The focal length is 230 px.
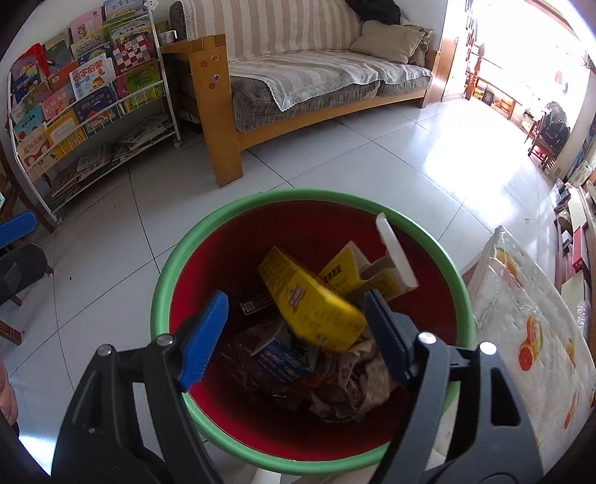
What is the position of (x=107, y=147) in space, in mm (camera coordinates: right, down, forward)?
(-1108, -502, 932)

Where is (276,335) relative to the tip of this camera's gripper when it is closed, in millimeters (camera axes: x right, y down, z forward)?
(-18, 48, 47)

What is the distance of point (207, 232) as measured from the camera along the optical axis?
17.8cm

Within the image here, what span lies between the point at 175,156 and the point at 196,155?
0.133m

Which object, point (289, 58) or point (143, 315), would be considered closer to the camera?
point (143, 315)

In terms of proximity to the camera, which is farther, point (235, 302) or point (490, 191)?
point (490, 191)

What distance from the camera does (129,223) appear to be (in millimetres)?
768

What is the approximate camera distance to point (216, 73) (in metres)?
0.541

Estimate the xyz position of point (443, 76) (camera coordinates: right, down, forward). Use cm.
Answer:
(144.3, -154.7, 150.4)

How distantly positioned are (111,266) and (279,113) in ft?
2.814

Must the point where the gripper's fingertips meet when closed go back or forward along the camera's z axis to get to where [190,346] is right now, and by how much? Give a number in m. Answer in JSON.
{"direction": "back", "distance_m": 0.060}

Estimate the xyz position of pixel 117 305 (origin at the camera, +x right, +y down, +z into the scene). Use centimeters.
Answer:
(-60.2, 24.2, 56.6)

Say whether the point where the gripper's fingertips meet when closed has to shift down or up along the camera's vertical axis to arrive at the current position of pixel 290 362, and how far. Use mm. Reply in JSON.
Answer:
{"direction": "down", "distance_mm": 71}

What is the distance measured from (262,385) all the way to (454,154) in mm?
1584

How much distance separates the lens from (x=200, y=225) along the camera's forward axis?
0.577 ft

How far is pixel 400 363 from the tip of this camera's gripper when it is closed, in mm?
74

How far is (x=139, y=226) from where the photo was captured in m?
0.757

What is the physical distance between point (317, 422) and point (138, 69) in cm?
125.6

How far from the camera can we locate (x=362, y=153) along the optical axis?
41.52 inches

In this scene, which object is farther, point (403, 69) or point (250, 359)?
point (403, 69)

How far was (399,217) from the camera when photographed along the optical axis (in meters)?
0.198

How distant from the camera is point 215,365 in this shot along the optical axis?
188 millimetres

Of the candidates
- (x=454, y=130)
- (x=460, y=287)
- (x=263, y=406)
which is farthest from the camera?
(x=454, y=130)

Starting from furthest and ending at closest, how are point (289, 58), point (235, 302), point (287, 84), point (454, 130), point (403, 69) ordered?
point (454, 130), point (403, 69), point (289, 58), point (287, 84), point (235, 302)

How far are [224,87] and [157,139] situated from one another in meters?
0.612

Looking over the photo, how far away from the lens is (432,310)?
16.9 centimetres

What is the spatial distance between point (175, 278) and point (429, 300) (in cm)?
21.3
